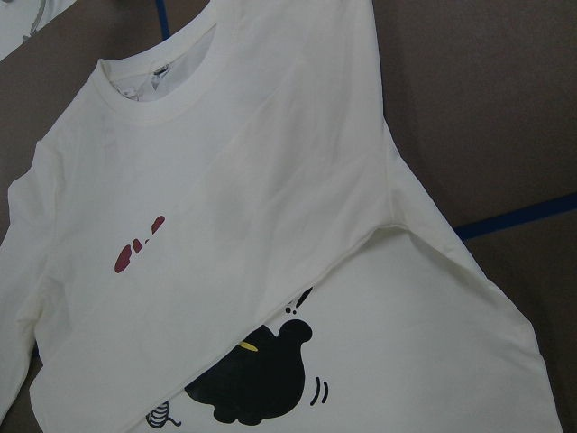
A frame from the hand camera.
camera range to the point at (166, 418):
387 mm
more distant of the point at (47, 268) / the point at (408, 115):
The point at (47, 268)
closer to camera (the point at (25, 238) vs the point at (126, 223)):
The point at (126, 223)
